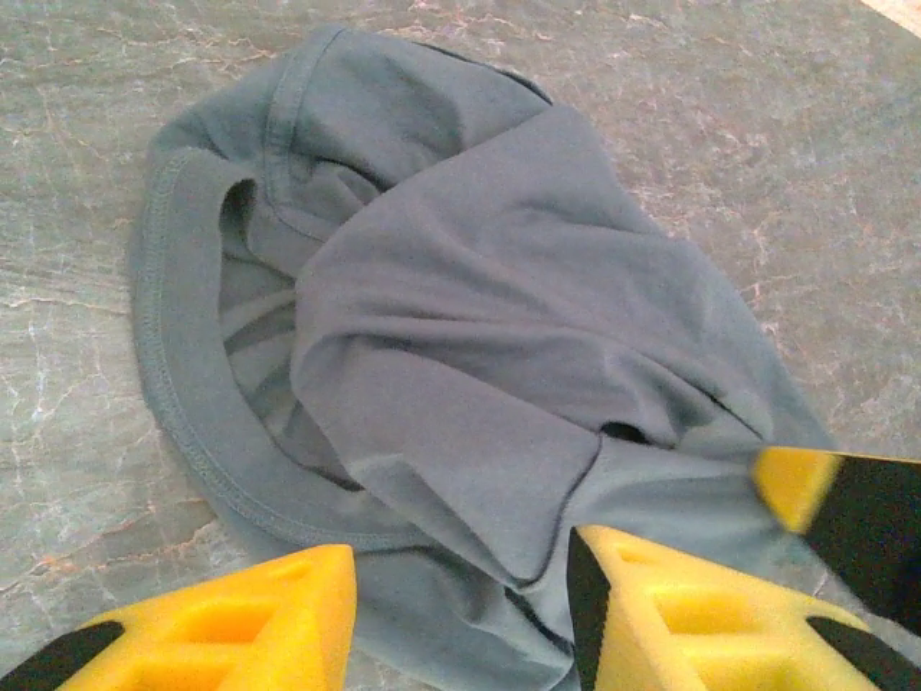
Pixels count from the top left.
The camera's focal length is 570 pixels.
Operator: By how much, and which way, is the grey fabric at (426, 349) off to the side of the gripper? (in millimeters)
Robot: left by 13 mm
Operator: Distance the end effector must still advance to come level with the grey fabric?
(1) 127 mm
(2) 602 mm
(3) 276 mm
Robot: (1) 127 mm
